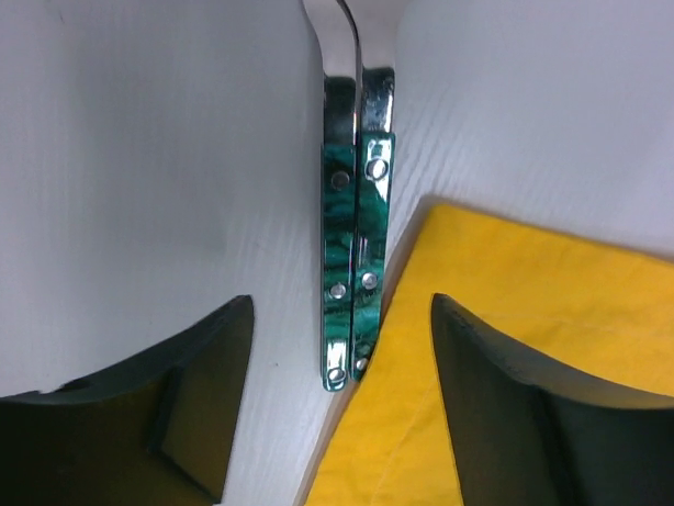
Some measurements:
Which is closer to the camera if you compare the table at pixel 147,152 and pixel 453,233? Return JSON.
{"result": "table at pixel 147,152"}
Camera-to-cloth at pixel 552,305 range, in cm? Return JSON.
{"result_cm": 20.4}
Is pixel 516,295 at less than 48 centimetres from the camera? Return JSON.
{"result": true}
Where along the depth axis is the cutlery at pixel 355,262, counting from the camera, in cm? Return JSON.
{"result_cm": 16.7}
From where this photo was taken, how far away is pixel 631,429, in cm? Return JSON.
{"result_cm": 4.6}
